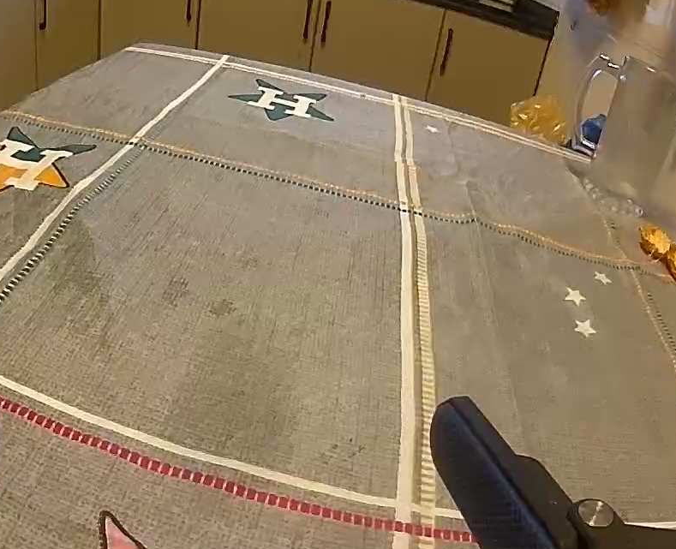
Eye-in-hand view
Measured from the camera, the farther of pixel (433, 471) and pixel (22, 81) is pixel (22, 81).
In terms of distance to the camera, between pixel (312, 242) and pixel (533, 485) the larger belongs to pixel (312, 242).
In this image, the depth of pixel (181, 2) is roughly 141.5 cm.
Relative to the camera, pixel (9, 281) sits at a depth of 22.0 cm.
Looking through the camera, pixel (148, 313) is about 23.2 cm away.
